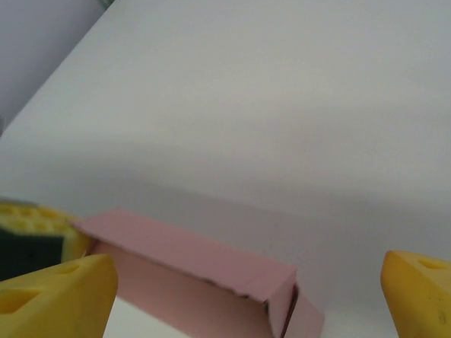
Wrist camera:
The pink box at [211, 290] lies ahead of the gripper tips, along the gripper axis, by 3.6 cm.
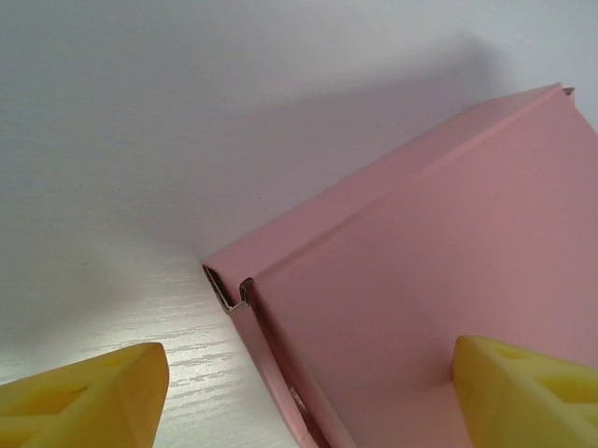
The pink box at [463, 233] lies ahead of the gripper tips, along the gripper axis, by 2.5 cm.
